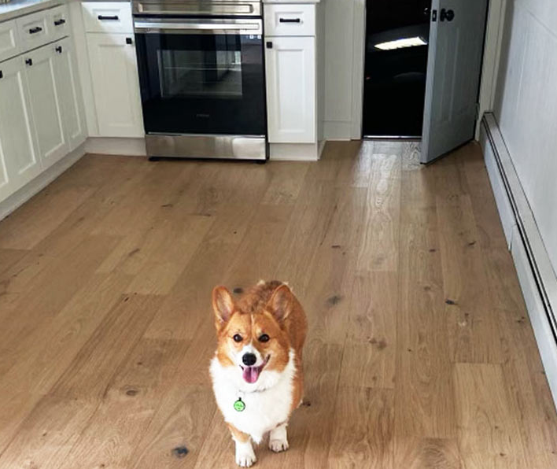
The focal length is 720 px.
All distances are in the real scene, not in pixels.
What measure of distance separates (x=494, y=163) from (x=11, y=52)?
8.49ft

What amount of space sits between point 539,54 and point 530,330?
137 cm

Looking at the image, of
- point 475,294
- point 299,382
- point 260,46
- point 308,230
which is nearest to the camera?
point 299,382

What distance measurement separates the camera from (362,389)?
89.0 inches

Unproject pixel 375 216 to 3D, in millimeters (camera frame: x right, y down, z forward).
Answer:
(492, -89, 3627)

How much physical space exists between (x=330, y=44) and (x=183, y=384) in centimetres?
303

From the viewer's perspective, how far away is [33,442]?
80.9 inches

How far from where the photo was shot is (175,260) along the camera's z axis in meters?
3.17

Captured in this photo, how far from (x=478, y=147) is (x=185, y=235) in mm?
2248

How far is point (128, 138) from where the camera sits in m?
4.64

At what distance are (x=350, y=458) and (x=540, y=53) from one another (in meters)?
2.12

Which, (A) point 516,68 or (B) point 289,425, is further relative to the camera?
(A) point 516,68

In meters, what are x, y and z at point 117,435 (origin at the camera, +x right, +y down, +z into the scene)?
(-0.47, 0.59, 2.08)

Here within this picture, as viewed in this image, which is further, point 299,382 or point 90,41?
point 90,41

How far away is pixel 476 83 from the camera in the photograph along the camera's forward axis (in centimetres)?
474

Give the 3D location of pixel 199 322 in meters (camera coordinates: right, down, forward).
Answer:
(-0.29, 0.33, 2.66)

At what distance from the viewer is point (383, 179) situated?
4.16m

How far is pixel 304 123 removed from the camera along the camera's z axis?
4387mm

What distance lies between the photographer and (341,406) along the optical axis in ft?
7.16

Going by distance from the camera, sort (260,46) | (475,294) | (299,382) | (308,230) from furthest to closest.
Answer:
(260,46)
(308,230)
(475,294)
(299,382)

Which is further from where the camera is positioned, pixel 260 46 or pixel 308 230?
pixel 260 46

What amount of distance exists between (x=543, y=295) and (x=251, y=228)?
1.48 m

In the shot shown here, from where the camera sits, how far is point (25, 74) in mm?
3811
